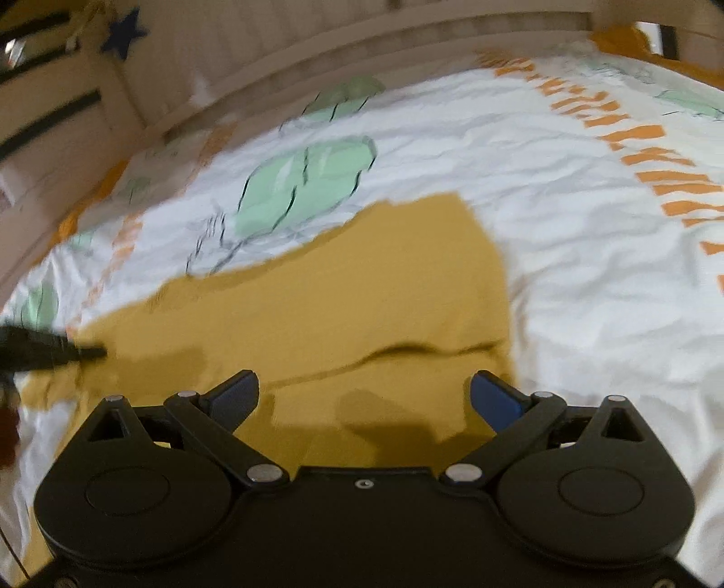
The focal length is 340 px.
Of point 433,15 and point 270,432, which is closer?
point 270,432

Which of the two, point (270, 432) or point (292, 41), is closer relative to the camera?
point (270, 432)

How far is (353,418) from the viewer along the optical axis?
0.503 ft

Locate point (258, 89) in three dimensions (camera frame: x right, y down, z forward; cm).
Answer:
(-38.1, -73.1, 99.2)

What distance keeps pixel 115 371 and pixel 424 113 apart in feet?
1.709

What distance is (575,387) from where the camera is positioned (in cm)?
12.6

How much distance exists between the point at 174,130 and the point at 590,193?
4.679ft

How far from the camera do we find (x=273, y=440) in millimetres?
158

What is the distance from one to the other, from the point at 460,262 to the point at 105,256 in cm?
73.5

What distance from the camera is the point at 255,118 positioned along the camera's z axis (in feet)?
3.011

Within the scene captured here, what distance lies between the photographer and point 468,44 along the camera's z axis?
2.538 feet

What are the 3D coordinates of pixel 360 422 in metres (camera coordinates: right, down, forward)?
(-0.003, 0.059, 0.150)

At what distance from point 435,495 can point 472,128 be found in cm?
41.0

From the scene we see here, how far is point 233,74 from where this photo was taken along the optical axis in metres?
0.937

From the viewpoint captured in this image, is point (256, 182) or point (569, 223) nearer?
point (569, 223)

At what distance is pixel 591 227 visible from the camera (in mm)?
191

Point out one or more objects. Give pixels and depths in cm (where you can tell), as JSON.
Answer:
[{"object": "dark blue star", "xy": [124, 32]}, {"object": "sheet", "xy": [565, 253], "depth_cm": 18.5}]

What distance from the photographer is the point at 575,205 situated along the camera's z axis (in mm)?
212
